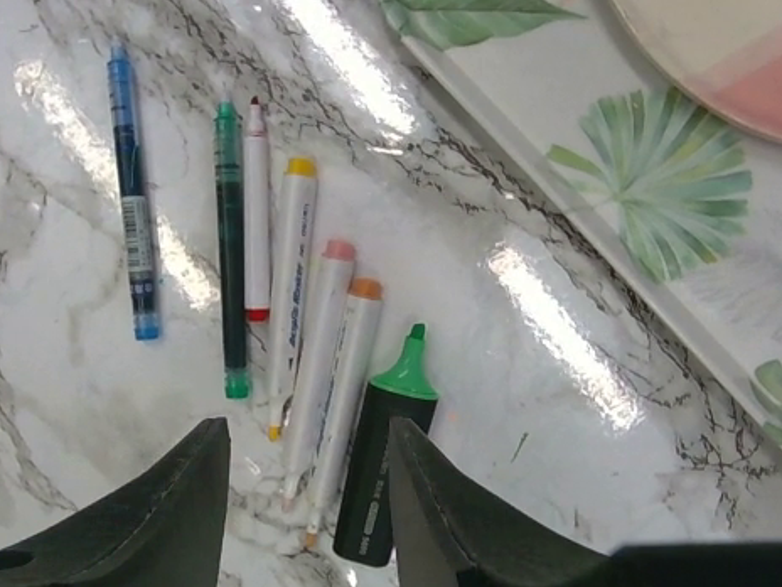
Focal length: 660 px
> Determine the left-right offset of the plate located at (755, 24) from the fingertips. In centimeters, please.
Right: 14.7cm.
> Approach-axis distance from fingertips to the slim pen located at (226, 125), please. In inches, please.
Around 5.8in.
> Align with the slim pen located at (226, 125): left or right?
Left.
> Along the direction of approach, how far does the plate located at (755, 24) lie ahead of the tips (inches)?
Around 5.5in.
